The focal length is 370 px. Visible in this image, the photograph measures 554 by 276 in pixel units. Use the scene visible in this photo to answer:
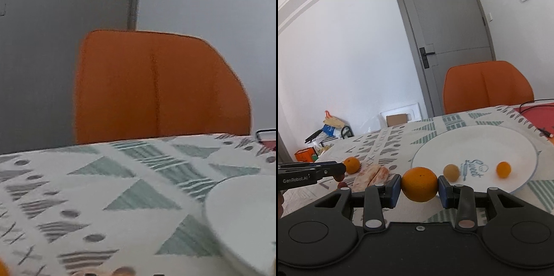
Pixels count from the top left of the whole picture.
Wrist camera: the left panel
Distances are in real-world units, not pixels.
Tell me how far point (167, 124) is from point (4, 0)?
1031 mm

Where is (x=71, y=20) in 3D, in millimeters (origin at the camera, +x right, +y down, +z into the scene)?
(-302, -554, 1647)

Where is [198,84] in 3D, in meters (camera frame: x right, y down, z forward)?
(0.148, -0.135, 0.905)

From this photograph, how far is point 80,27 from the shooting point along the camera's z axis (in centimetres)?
168.3

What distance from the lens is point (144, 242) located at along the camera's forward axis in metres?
0.311

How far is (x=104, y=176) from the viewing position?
1.402ft

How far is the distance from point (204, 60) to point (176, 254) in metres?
0.692

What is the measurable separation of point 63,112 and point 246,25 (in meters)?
0.955

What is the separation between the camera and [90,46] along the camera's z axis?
755 mm

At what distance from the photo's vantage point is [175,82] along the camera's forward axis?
0.891m

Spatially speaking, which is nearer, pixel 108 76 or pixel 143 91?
pixel 108 76

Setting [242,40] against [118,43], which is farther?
[242,40]

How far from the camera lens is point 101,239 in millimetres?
307

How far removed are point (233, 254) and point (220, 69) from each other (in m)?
0.725

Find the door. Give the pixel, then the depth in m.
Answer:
(51, 8), 1.579 m

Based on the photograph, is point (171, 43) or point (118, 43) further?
point (171, 43)

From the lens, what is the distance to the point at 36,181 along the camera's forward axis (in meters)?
0.401

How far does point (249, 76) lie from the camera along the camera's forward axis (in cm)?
122.4
